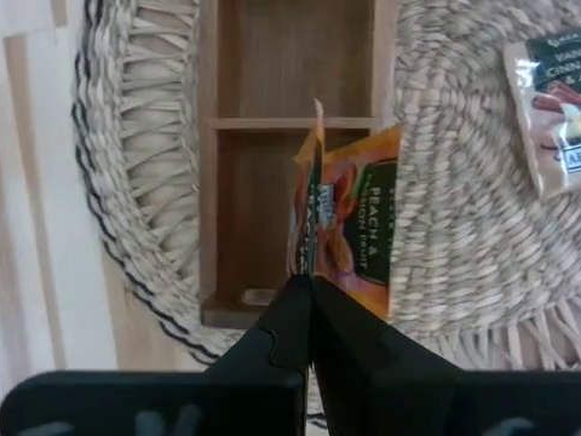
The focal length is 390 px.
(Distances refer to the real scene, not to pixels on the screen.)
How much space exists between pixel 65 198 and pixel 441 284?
22.1cm

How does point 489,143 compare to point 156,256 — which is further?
point 156,256

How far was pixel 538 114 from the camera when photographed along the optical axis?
7.55 inches

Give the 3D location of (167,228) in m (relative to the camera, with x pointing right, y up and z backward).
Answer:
(-0.071, -0.006, -0.223)

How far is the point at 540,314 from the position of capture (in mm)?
207

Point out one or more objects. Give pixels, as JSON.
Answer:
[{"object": "orange sachet", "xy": [346, 218]}]

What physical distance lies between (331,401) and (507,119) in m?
0.176

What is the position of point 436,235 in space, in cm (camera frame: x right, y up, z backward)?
(7.5, -0.9, -20.8)

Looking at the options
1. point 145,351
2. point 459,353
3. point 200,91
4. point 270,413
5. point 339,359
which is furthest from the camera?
point 145,351

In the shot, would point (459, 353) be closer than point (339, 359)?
No

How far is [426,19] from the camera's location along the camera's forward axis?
198 mm

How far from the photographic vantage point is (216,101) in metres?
0.164

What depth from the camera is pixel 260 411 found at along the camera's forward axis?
0.119 feet

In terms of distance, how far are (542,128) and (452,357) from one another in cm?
12.4

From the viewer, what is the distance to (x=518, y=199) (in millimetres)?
202

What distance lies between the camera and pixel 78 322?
237 millimetres

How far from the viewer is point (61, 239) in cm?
23.3

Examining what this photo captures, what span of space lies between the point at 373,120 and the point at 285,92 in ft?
0.204
